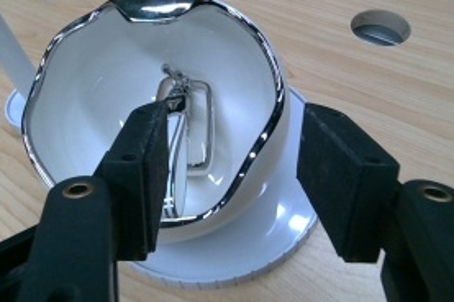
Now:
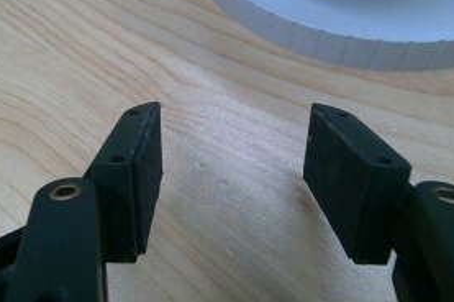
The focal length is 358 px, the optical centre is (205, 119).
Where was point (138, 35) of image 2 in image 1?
hidden
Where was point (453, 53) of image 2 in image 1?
[230, 282]
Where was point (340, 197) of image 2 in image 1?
on the gripper
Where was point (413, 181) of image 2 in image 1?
on the gripper
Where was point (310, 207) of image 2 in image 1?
out of view
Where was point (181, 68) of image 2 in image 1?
hidden
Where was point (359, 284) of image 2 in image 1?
out of view
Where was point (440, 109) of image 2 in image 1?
out of view
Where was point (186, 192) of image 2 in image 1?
out of view
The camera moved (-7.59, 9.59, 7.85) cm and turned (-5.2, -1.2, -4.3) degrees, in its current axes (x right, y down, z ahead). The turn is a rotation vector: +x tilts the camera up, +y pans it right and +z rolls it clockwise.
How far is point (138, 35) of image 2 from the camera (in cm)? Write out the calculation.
In image 1: hidden, so can't triangulate
Estimated depth ~ 15.4 cm
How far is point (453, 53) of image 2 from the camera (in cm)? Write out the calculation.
In image 1: (230, 282)
Lens distortion: small
Without the rotation = (230, 282) rotated by (5.2, 1.2, 4.3) degrees = (226, 246)
Parallax in x = 226 - 453 = -227 px
Pixels from centre = 226 - 205 = 21 px
Depth = (focal length * move right - pixels from centre * move ahead) / parallax = (358 * (-7.59) - 21 * 7.85) / (-227) = (-2717.22 - 164.85) / (-227) = -2882.07 / (-227) = 12.7 cm
